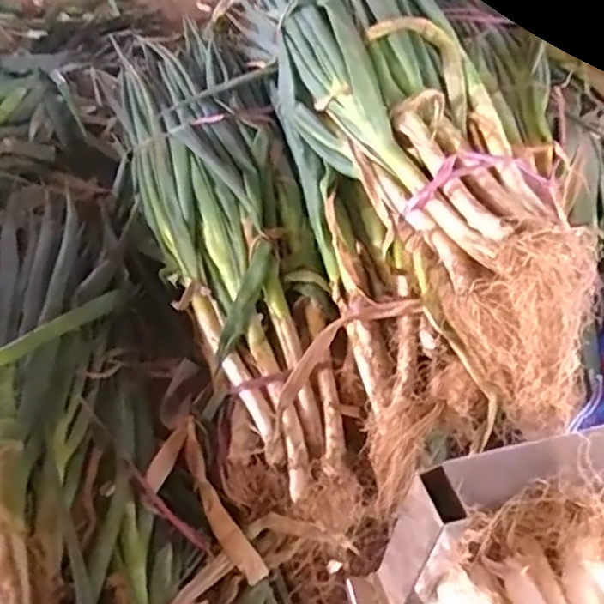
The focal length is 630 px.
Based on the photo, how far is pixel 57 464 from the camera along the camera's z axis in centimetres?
76.5

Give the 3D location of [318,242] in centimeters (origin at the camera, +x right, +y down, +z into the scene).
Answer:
(2.6, -9.2, 96.9)

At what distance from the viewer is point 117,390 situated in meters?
0.889

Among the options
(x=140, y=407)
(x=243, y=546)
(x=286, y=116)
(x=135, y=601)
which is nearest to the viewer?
(x=135, y=601)

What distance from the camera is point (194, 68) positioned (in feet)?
4.411

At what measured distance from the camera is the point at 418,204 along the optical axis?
2.674ft

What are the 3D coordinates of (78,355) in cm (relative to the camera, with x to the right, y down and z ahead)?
(-31.8, 7.6, 89.1)

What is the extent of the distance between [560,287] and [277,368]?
0.378 meters

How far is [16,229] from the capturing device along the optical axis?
1.176 metres

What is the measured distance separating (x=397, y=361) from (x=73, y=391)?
43.4 cm

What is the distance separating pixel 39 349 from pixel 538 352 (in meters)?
0.641

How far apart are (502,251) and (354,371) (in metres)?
0.260

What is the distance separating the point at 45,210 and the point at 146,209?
200mm

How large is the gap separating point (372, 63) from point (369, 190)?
0.197 metres

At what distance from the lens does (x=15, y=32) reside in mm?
1813

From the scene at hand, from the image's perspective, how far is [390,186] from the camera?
2.853 feet

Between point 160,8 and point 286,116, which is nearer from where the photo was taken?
point 286,116

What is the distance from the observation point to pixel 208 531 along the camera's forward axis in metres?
0.766

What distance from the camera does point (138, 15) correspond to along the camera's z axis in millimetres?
2206

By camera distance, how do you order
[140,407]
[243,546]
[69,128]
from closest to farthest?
[243,546] → [140,407] → [69,128]

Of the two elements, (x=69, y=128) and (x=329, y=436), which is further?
(x=69, y=128)

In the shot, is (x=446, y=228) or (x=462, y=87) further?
(x=462, y=87)

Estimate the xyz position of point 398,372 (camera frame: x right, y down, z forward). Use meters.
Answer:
(0.119, 0.088, 0.775)
